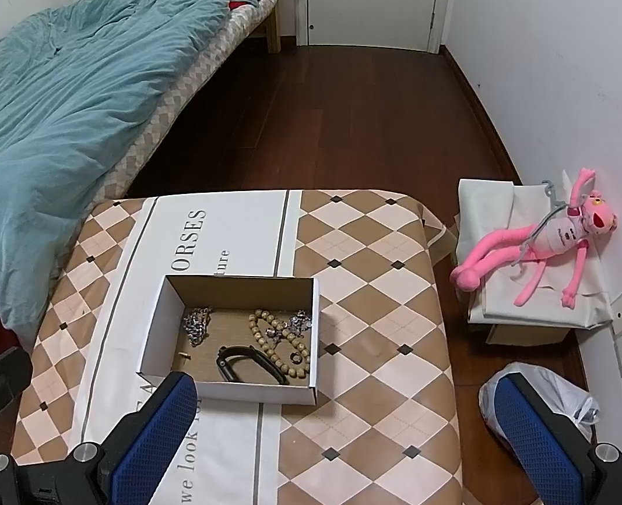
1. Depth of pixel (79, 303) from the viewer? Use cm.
44.8 cm.
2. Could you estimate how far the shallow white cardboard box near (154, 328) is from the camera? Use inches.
14.0 in.
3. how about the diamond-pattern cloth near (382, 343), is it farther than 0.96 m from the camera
No.
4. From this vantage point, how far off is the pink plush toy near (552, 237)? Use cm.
70.5 cm.
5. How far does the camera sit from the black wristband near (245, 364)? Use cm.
39.1 cm.
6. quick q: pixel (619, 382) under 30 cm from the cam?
No.
